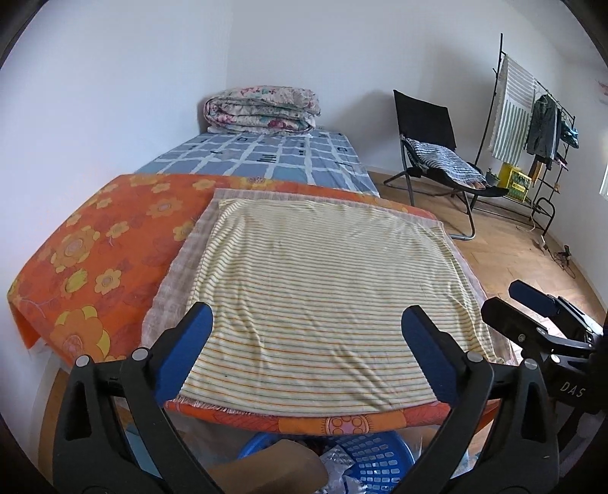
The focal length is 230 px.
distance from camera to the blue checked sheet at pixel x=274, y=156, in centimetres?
100.3cm
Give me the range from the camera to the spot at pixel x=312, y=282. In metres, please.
0.381m
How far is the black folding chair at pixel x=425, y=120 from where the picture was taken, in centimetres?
144.1cm
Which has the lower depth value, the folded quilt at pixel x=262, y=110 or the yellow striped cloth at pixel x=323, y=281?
the yellow striped cloth
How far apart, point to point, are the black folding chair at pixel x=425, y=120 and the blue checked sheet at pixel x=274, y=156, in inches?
49.5in
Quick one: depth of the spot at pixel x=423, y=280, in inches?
16.7in
